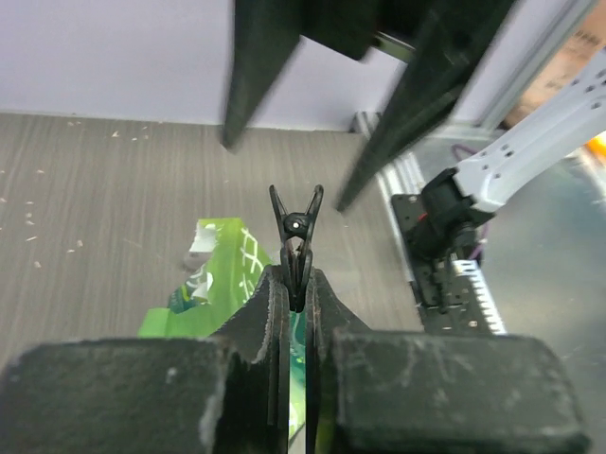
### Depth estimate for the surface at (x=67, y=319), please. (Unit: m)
About 0.429 meters

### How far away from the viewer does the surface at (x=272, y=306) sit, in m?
About 0.098 meters

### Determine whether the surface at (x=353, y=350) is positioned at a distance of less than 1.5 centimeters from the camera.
No

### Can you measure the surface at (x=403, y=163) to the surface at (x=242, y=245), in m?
About 0.460 meters

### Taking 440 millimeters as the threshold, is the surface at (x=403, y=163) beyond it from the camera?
Yes

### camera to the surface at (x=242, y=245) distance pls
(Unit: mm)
About 321 millimeters

